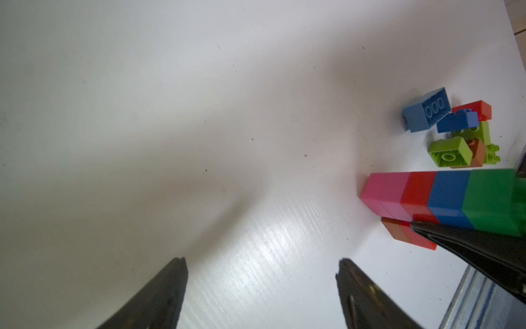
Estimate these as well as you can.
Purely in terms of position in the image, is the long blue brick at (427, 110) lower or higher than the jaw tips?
higher
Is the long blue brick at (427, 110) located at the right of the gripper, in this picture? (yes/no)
yes
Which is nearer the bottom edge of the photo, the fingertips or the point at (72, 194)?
the fingertips
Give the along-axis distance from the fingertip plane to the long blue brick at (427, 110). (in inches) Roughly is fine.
6 inches
